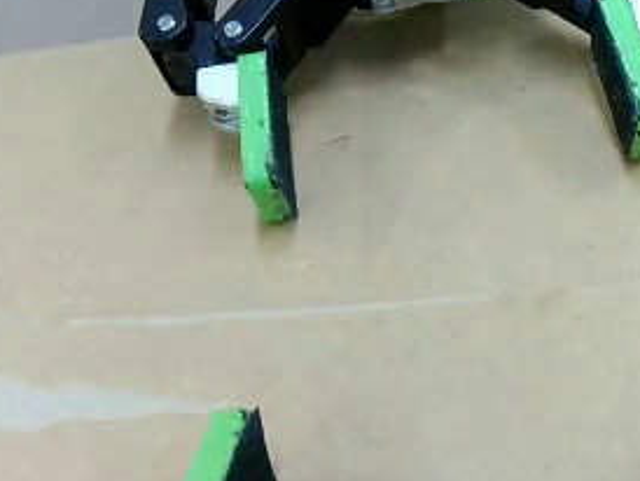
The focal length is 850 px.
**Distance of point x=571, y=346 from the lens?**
17.1 cm

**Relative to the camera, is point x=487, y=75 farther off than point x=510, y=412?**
yes

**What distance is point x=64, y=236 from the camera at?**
22.1 cm

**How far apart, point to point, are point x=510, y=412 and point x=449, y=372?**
1.6 cm

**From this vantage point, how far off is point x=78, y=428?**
17.9 cm

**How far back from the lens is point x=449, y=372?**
17.3 cm

